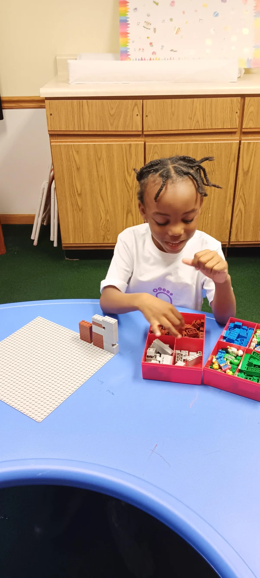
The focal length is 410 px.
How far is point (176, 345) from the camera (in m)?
0.845
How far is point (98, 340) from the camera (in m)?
0.961
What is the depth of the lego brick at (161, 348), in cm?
90.2
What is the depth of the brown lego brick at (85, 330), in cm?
96.9
